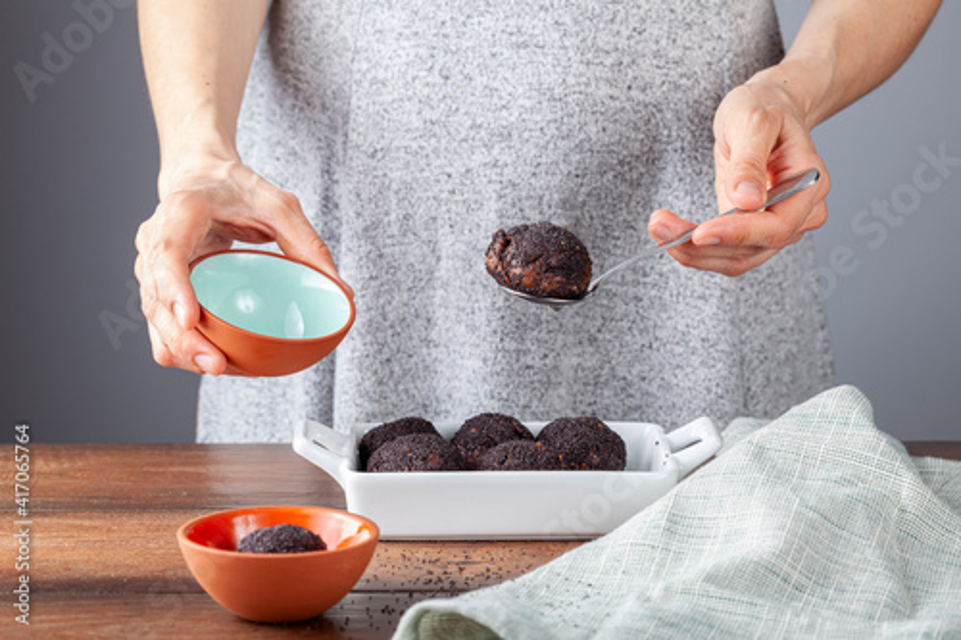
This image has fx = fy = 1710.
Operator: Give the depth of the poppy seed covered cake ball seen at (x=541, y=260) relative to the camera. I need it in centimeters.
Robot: Maybe 104.8 cm.
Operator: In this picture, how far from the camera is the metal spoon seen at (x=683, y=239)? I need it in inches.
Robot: I'd say 41.1 in.
